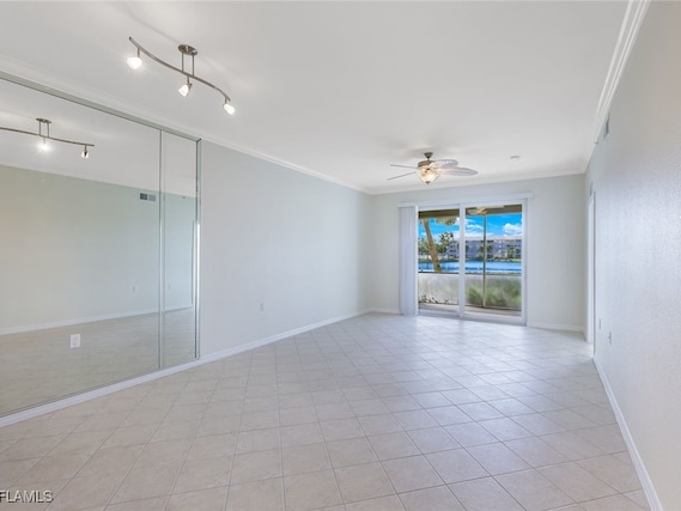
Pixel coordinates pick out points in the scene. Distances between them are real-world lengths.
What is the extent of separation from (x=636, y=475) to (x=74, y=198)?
17.6 feet

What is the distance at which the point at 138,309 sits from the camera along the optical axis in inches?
156

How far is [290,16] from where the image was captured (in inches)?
80.0

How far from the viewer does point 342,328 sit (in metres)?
5.92

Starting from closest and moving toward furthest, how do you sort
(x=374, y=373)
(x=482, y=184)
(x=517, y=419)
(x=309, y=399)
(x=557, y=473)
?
(x=557, y=473) → (x=517, y=419) → (x=309, y=399) → (x=374, y=373) → (x=482, y=184)

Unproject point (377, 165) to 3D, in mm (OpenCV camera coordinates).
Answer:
(622, -1482, 5389)

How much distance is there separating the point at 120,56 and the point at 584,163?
19.9 feet

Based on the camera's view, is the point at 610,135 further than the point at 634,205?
Yes

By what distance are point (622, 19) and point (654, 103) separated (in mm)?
726

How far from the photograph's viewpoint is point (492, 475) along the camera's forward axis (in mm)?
1931

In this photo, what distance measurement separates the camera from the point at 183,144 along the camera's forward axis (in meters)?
3.97

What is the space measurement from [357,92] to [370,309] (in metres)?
5.41

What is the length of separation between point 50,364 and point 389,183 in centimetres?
577

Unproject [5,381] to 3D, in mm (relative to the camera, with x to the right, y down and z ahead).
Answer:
(-3001, 1128, 3067)

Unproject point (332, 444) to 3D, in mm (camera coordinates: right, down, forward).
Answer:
(-54, 1329, 2309)

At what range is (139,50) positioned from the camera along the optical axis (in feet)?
7.66

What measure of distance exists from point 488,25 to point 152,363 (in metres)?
4.37

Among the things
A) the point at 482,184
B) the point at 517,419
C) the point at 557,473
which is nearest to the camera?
the point at 557,473

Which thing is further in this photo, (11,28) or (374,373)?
(374,373)

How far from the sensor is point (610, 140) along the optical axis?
2.81m

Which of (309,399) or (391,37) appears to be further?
(309,399)

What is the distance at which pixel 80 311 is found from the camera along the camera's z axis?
376 centimetres

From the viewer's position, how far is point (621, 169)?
2391mm
